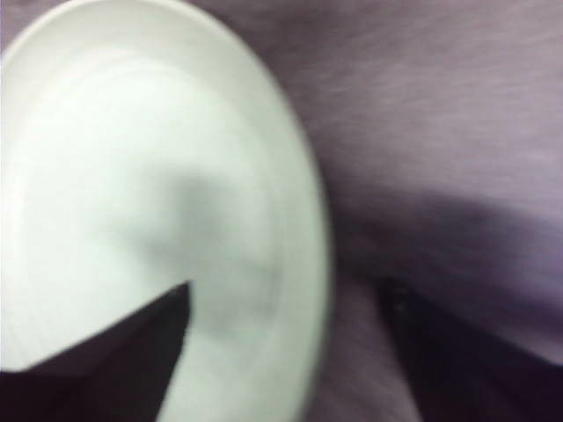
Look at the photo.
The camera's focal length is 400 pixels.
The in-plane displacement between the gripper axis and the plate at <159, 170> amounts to fifty-five millimetres to the left and twenty-eight millimetres up.
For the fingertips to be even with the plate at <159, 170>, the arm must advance fifty-one millimetres.
